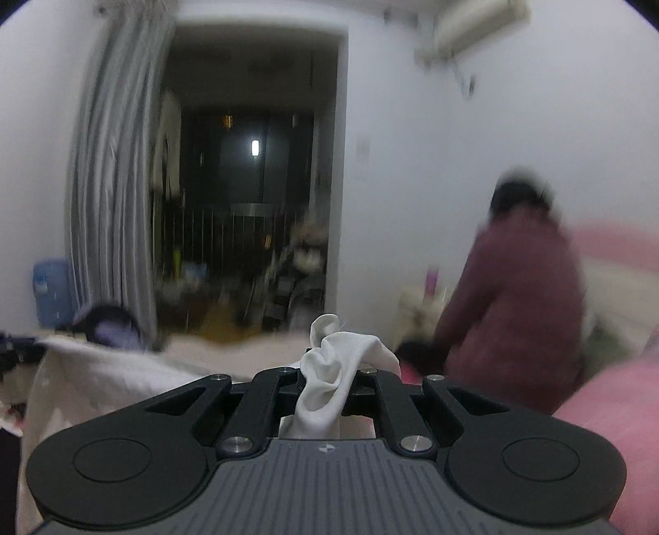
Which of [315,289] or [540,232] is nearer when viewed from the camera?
[540,232]

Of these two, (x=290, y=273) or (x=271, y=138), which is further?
(x=271, y=138)

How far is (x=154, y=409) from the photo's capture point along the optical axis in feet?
0.22

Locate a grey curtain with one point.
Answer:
(111, 185)

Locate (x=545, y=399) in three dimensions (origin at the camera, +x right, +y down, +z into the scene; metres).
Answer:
(0.521, 0.283, 0.563)

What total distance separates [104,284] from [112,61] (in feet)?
4.55

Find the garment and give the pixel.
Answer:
[99,375]

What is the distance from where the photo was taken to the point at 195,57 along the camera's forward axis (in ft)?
7.20

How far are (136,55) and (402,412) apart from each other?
209.9 cm

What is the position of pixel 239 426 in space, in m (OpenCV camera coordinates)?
(-0.020, 0.033, 0.063)

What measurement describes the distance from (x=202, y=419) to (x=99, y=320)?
57.02 inches

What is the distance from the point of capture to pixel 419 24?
5.212 ft

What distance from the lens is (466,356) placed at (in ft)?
2.35

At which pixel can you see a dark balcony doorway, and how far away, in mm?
(247, 198), 3276 mm

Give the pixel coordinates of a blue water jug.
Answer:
(52, 288)

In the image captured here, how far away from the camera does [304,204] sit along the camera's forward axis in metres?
3.44

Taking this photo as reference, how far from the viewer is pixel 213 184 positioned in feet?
10.35

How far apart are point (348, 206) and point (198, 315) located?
5.678 feet

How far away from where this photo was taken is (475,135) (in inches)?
60.70

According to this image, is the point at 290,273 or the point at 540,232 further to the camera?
the point at 290,273

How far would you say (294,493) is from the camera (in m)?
0.04
